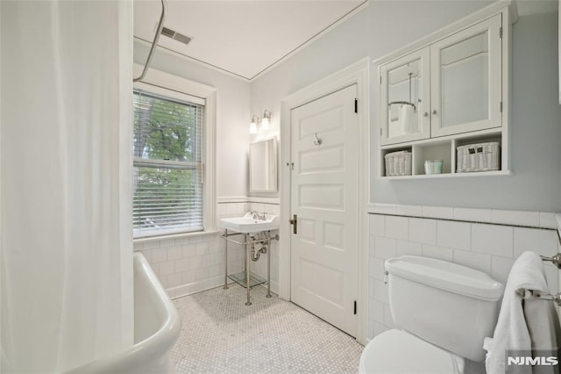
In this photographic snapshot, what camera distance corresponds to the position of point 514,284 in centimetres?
67

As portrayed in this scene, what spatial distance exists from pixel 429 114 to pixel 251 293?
2.34 meters

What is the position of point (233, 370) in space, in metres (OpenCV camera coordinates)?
(-0.30, 1.17, 1.48)

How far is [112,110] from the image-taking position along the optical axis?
1.97 feet

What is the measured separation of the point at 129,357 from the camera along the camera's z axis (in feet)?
1.77

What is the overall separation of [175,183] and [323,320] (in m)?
2.03

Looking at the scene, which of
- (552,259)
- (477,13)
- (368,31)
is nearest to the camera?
(552,259)

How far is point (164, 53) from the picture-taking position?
2.41 metres

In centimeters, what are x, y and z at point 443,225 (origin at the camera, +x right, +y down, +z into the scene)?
(94, 22, 134)

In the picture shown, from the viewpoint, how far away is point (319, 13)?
188cm

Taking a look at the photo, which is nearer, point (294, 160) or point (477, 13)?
point (477, 13)

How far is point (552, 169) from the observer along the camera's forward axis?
104 cm

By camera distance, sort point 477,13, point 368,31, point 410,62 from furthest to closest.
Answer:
point 368,31
point 410,62
point 477,13

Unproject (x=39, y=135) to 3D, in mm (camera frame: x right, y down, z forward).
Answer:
(-500, -106, 481)

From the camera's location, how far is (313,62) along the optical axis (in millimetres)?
2199

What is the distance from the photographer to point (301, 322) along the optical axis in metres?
2.04

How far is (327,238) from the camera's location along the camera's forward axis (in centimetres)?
205

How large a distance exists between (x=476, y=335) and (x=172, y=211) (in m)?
2.57

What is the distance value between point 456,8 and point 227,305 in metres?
2.87

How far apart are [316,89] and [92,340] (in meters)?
2.17

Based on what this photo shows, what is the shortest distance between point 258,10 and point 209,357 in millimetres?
2601

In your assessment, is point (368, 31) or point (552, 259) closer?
point (552, 259)

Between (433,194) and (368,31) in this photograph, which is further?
(368,31)
